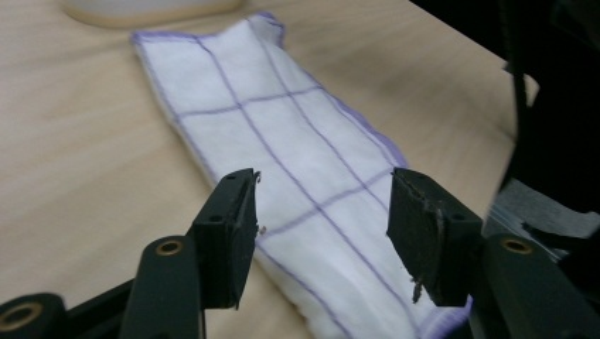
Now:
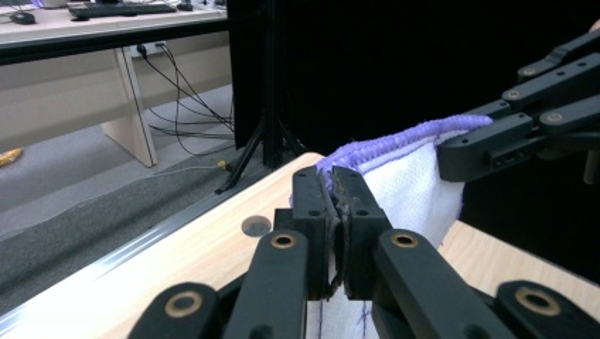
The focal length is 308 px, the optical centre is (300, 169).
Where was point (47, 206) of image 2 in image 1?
out of view
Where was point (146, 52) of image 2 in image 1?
out of view
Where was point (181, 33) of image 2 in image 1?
out of view
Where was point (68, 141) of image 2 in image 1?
out of view
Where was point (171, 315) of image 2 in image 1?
on the gripper
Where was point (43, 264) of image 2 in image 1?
out of view
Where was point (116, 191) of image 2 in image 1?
out of view
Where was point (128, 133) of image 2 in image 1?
out of view
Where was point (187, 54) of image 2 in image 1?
out of view
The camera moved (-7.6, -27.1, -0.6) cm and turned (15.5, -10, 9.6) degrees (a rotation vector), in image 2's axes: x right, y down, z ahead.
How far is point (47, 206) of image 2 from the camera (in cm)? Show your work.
Same point in image 1: out of view, so can't triangulate
Depth ≈ 136.8 cm
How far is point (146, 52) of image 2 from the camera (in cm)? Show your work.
Same point in image 1: out of view, so can't triangulate
Depth ≈ 137.2 cm
